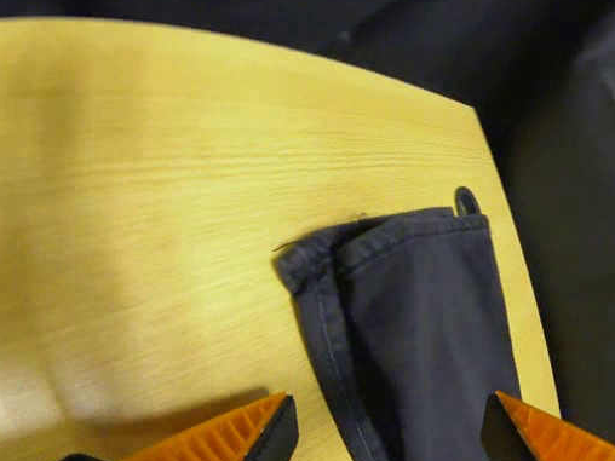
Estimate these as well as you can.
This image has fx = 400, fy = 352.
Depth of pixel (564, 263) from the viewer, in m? 0.43m
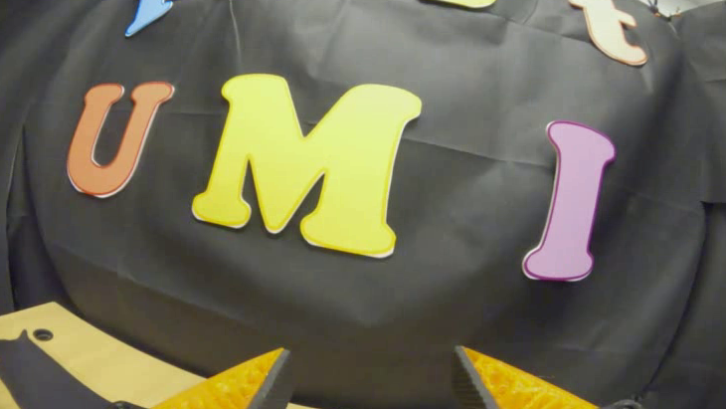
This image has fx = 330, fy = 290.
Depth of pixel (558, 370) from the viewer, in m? 0.44m
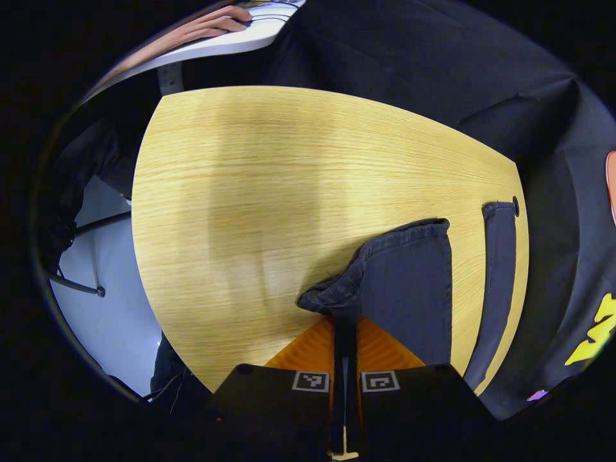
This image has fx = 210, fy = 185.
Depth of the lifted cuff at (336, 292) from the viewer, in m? 0.13m
